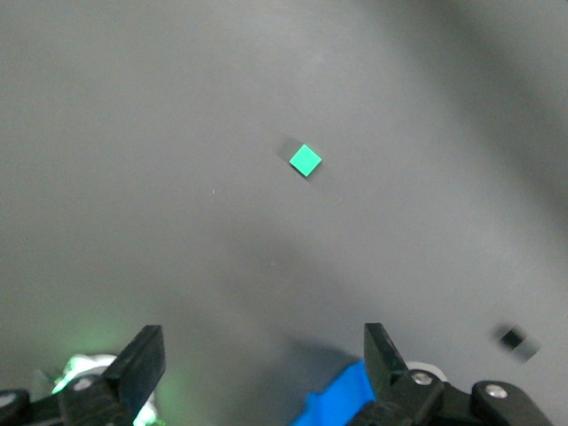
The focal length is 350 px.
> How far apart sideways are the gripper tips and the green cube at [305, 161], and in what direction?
Right 1.5 in.
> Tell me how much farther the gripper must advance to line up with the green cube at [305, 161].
14.6 in.
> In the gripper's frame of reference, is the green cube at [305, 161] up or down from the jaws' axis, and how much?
Up 4.5 in.
